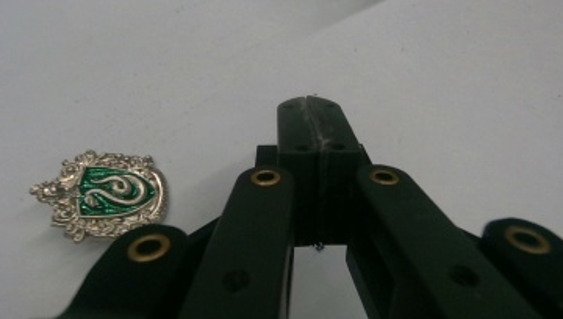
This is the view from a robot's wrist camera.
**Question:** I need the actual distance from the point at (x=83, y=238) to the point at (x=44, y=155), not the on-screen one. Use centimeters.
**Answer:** 4.6 cm

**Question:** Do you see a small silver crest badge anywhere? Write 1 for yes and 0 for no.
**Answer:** 1

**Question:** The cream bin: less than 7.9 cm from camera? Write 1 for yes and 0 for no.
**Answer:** not found

